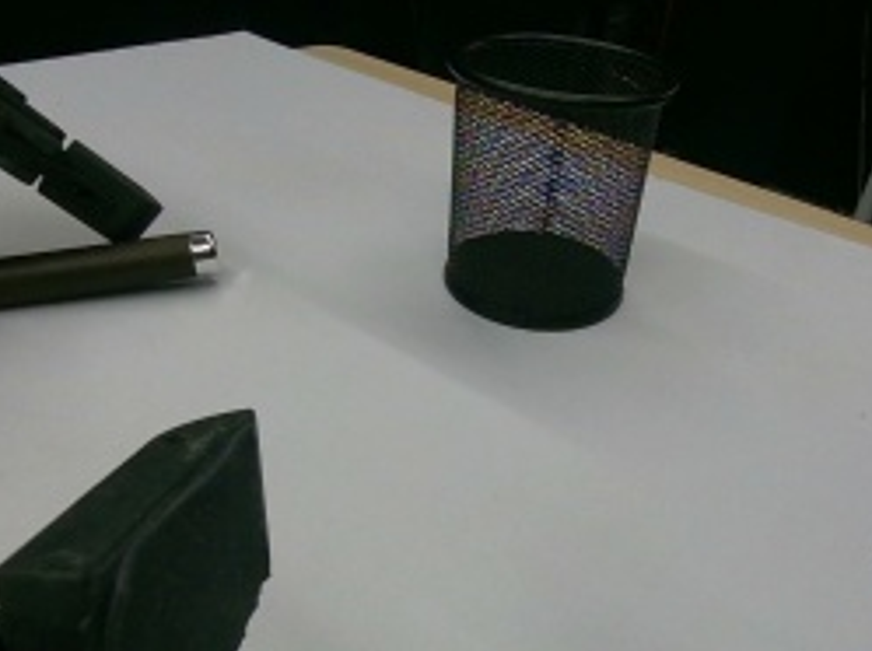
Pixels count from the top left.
<question>How broad is the cup? In cm, please.</question>
<answer>Approximately 7.5 cm.</answer>
<question>How long is the cup in actual size? In cm, please.</question>
<answer>I'd guess 12.6 cm.</answer>
<question>How far is the cup from where the picture was taken? In cm, please.</question>
<answer>The camera is 26.2 cm from the cup.</answer>
